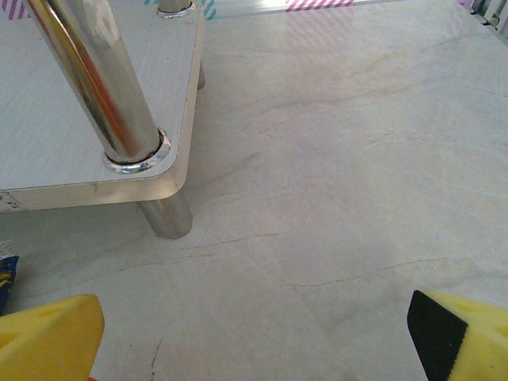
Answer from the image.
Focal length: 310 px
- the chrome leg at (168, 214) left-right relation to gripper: Left.
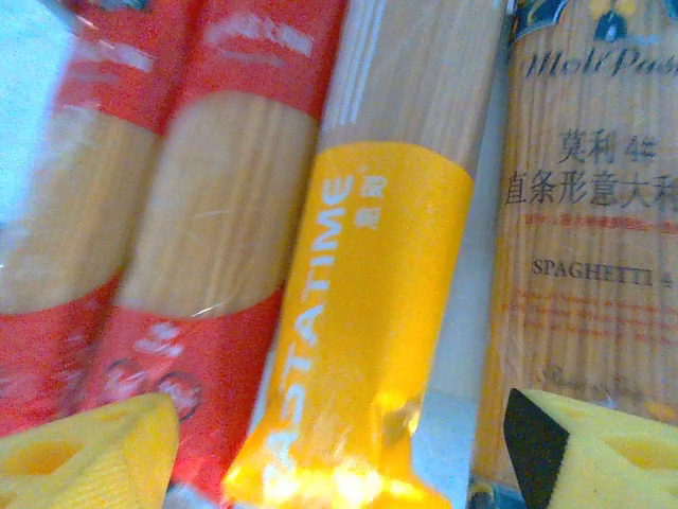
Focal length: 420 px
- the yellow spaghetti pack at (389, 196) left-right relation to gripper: Right.
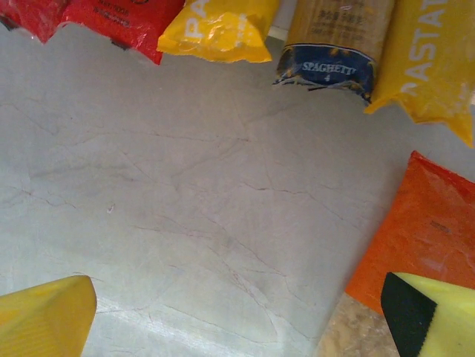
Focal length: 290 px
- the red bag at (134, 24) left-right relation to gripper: Left.
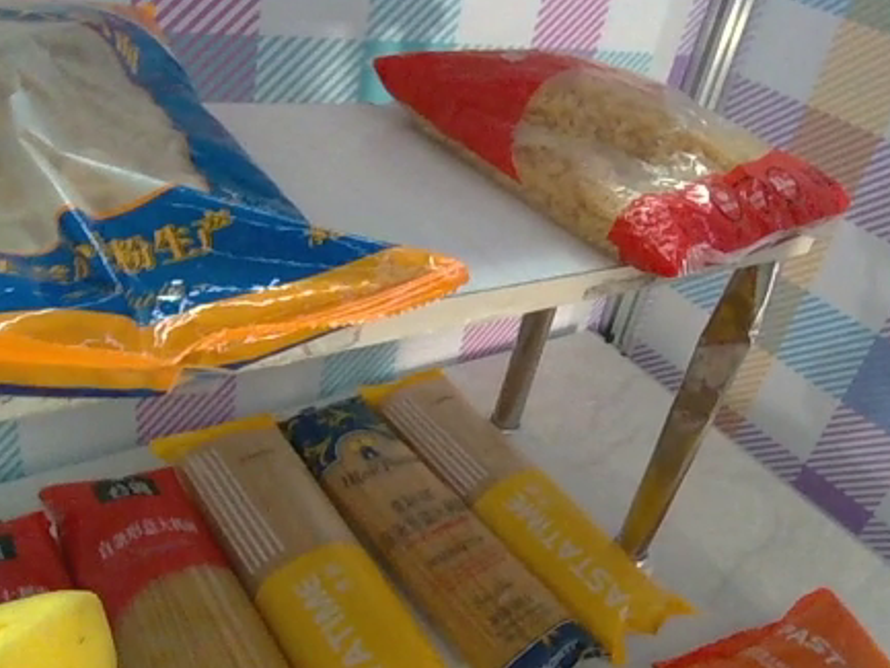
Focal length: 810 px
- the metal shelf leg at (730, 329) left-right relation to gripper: Right.
